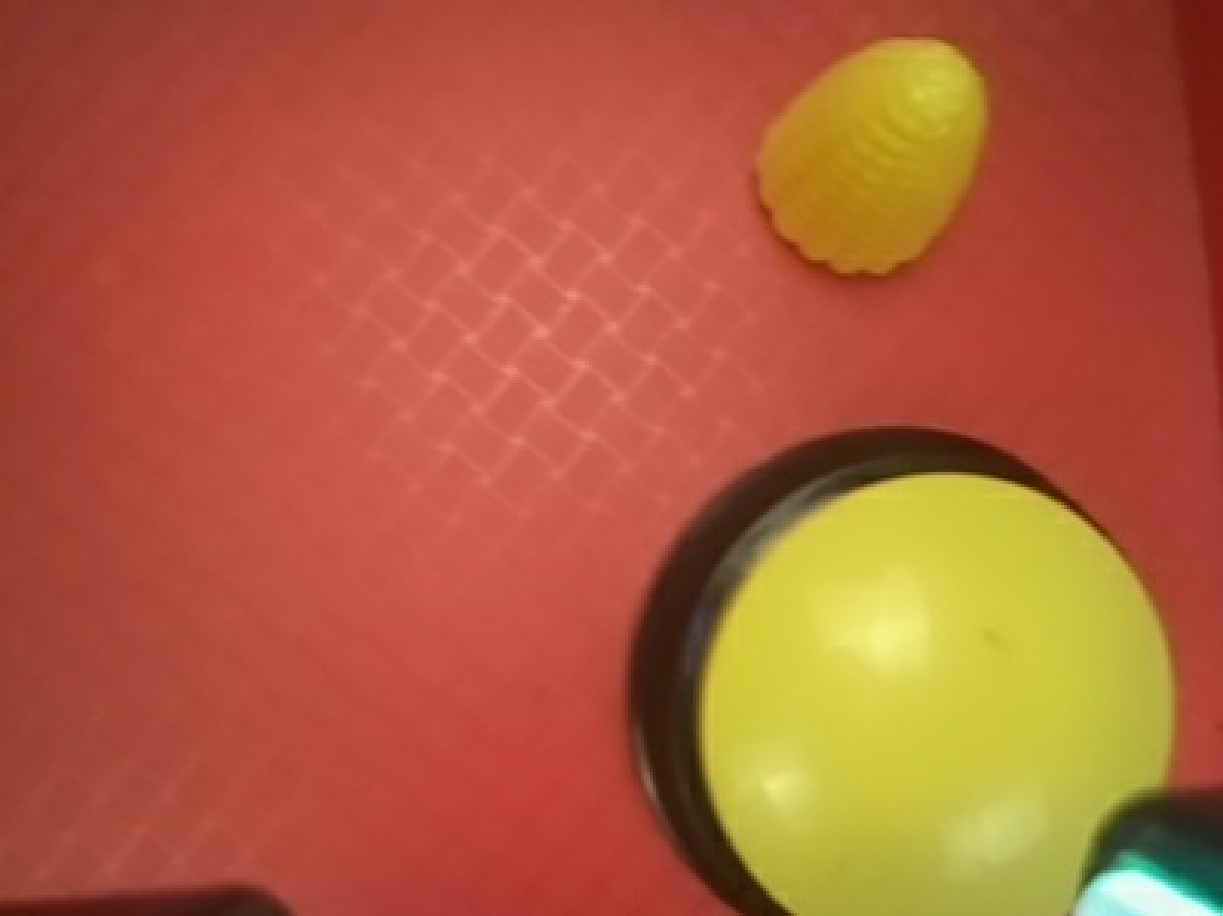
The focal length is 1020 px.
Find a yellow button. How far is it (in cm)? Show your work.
Location: (936, 672)
Edge pixels: (785, 911), (1071, 509)
Size in pixels = sqrt((1071 - 785)**2 + (911 - 509)**2) = 493 px
Actual size ~ 7.0 cm
Depth = focal length * actual size / size in pixels = 1020 * 7.0 / 493 = 14.5 cm
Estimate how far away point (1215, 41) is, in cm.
17.2
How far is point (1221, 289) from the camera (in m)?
0.178
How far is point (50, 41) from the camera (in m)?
0.153
